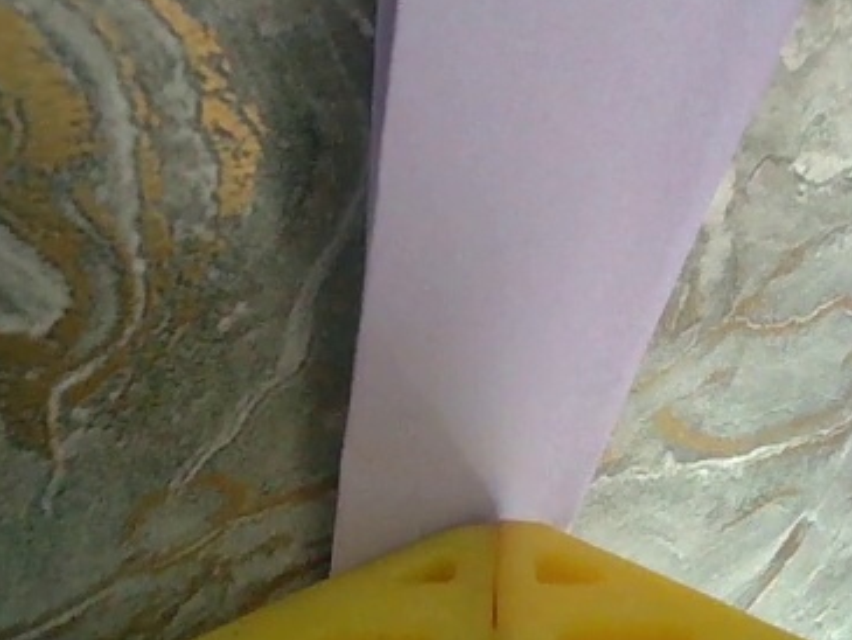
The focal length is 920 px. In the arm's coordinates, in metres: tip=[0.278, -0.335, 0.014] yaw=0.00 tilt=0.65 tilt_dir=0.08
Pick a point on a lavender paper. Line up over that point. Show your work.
Lavender paper: at (615, 50)
Spot straight below the gripper: (479, 572)
Error right in the image ≈ 0.011 m
Error up in the image ≈ 0.052 m
Image right, in the arm's axes = (cos(yaw), sin(yaw)) = (cos(0.00), sin(0.00)) = (1.000, 0.000)
Image up, in the arm's axes = (-sin(yaw), cos(yaw)) = (0.000, 1.000)
Move = error right × image right + error up × image up = 0.011 × (1.000, 0.000) + 0.052 × (0.000, 1.000) = (0.011, 0.052) m
Goal = tip + move = (0.278, -0.335) + (0.011, 0.052) = (0.289, -0.283) m
Distance to move = √(0.011² + 0.052²) = 0.053 m
Lined up to begin with (within 0.02 m)? 0.053 ≥ 0.02, so no
